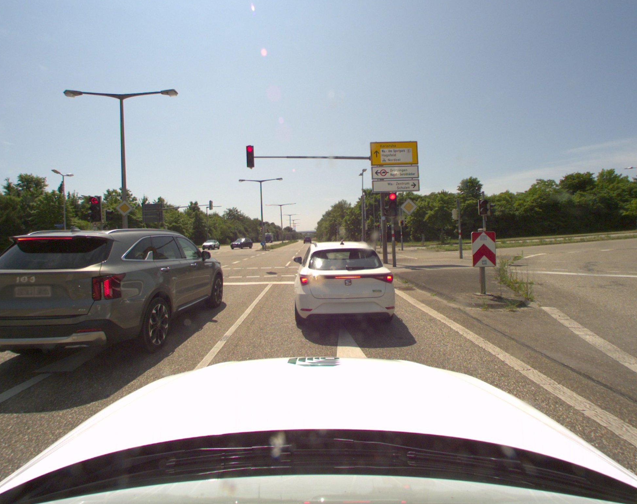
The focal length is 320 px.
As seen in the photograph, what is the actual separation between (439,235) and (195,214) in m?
53.5

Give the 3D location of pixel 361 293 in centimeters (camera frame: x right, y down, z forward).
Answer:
(65, 61, 488)

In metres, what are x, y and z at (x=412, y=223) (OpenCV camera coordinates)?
(16.55, -4.94, 56.30)

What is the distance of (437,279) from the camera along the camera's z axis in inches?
382

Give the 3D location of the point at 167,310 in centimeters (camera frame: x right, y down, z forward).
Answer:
(-221, 83, 459)

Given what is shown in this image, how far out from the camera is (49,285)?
3.52 m

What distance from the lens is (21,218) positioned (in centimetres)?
4525

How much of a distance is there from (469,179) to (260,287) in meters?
55.7

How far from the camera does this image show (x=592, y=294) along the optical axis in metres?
7.60

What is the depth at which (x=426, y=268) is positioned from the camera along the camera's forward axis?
44.6 feet

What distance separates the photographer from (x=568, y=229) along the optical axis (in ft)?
186

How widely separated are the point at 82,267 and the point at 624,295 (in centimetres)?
1047

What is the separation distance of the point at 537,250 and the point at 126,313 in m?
27.9

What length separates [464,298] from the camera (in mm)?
6946

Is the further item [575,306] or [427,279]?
[427,279]

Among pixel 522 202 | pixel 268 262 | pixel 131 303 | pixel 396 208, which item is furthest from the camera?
pixel 522 202

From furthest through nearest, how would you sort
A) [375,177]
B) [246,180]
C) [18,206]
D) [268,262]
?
[18,206]
[246,180]
[268,262]
[375,177]

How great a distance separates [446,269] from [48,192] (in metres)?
57.2

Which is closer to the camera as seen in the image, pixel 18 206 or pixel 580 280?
pixel 580 280

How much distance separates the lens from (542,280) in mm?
9893

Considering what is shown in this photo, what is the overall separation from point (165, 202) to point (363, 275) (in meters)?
80.6

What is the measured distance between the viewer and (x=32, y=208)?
46935mm

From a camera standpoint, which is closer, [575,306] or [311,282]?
[311,282]
